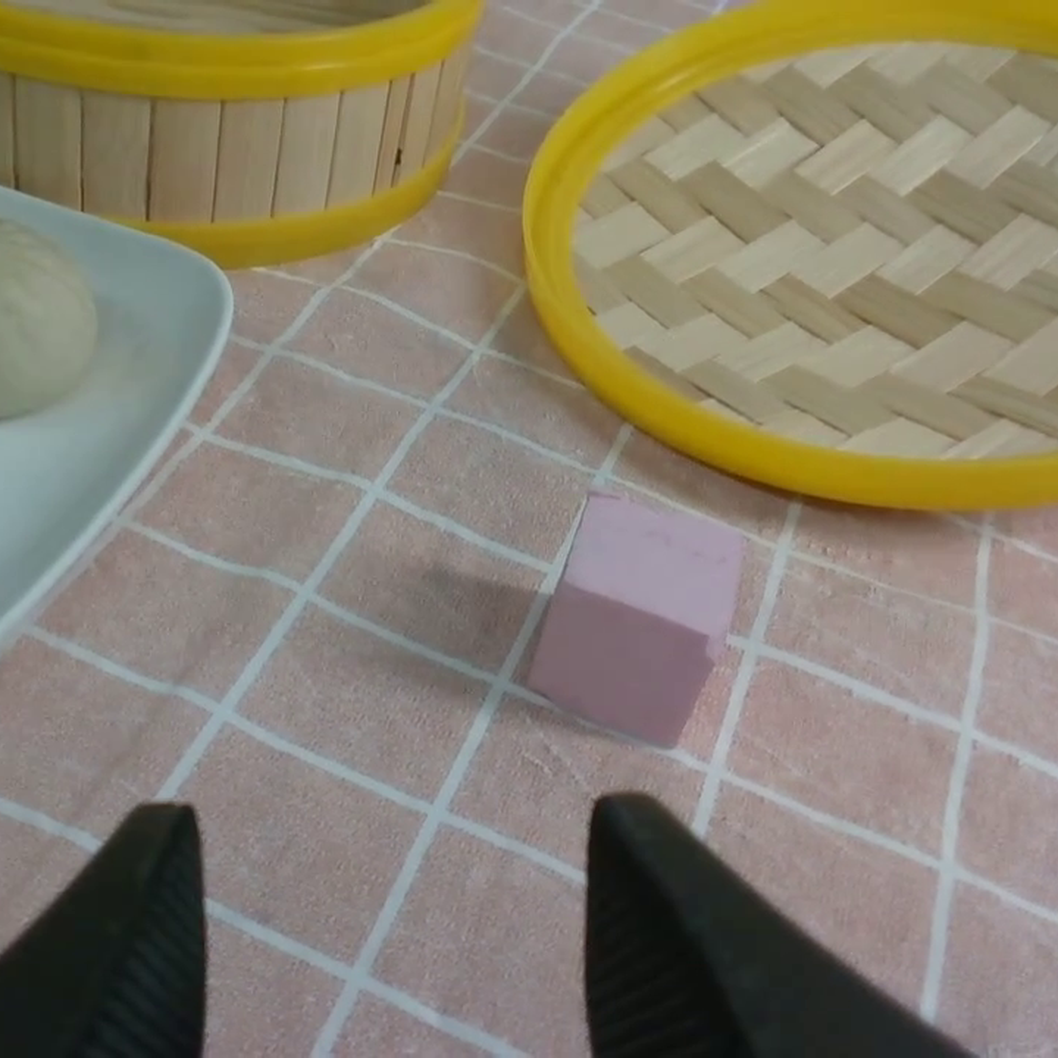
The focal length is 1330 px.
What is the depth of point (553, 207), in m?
0.421
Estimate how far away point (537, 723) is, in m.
0.286
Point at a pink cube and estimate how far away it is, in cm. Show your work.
Pixel: (634, 637)
Edges: (603, 726), (674, 512)
Apparent span = √((674 - 603)² + (726 - 512)²) = 225 px
Actual span ≈ 4.8 cm
Distance = focal length · actual span / apparent span = 1330 · 4.8 / 225 = 28.4 cm
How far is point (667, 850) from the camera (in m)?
0.103
